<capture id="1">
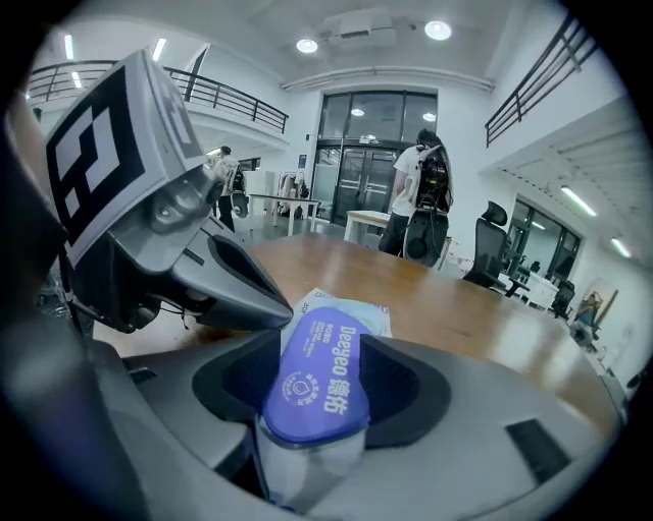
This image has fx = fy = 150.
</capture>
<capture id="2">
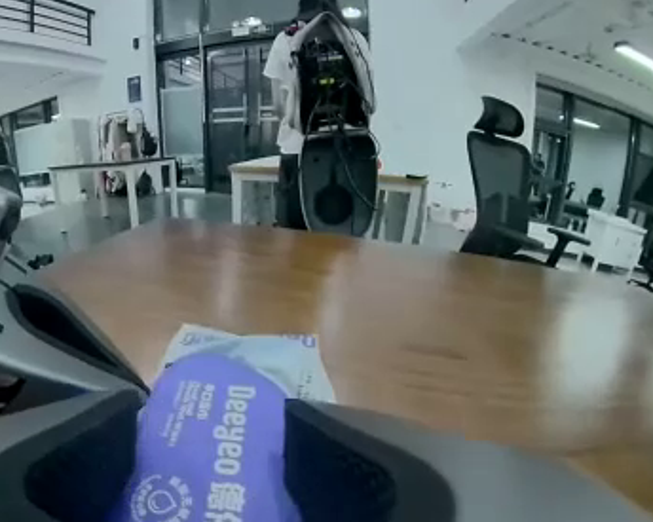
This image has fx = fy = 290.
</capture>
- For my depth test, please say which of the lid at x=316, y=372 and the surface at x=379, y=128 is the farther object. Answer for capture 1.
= surface at x=379, y=128
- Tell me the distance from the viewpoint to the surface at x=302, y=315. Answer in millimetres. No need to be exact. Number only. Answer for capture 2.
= 257
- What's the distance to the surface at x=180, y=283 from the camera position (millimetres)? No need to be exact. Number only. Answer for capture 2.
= 272
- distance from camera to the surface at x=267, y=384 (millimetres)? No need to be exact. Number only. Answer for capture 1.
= 73
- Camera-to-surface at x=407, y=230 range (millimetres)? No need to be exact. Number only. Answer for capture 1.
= 981
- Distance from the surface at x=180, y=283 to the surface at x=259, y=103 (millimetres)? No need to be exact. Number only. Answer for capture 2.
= 4449
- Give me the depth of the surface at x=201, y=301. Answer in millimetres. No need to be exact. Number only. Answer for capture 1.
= 77
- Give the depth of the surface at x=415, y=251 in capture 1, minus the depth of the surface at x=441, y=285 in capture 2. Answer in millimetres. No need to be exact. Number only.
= 627
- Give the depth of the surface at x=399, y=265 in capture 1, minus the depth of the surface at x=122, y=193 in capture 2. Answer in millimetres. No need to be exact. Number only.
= -3487
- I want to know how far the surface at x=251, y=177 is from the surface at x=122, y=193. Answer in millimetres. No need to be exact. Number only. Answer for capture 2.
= 3916
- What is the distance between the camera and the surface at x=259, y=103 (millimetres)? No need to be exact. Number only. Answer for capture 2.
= 3943
